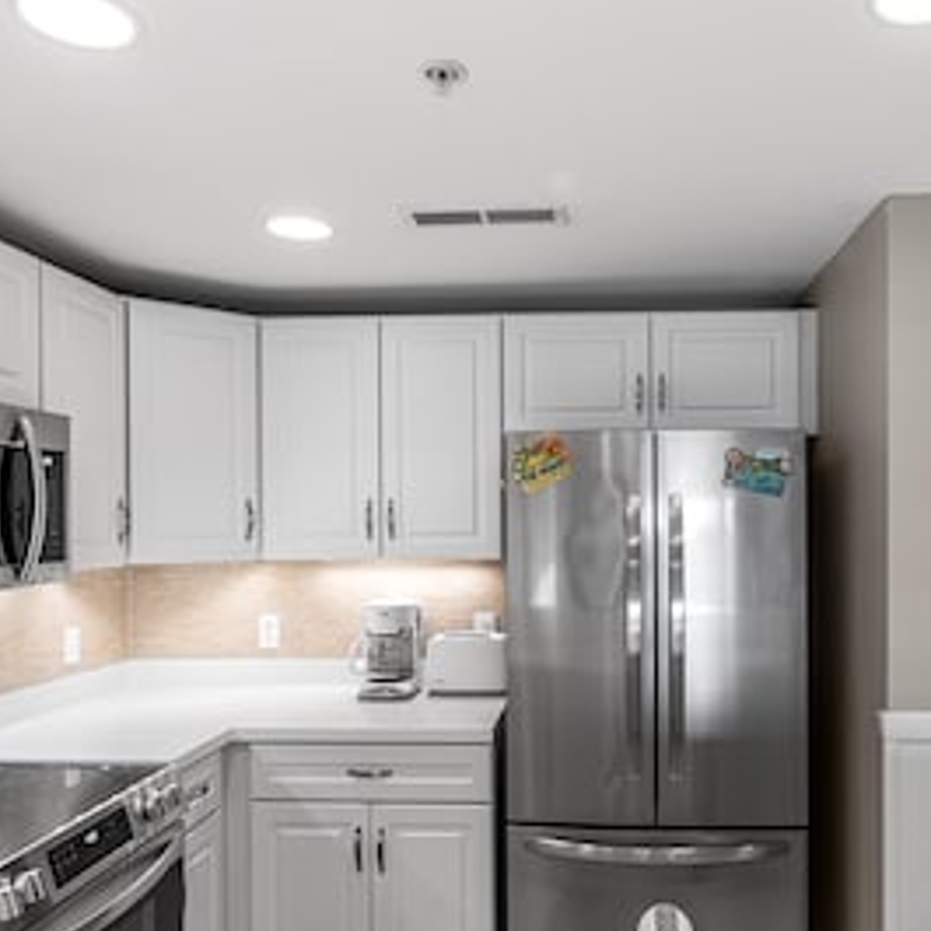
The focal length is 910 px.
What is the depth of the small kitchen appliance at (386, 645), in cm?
312.7
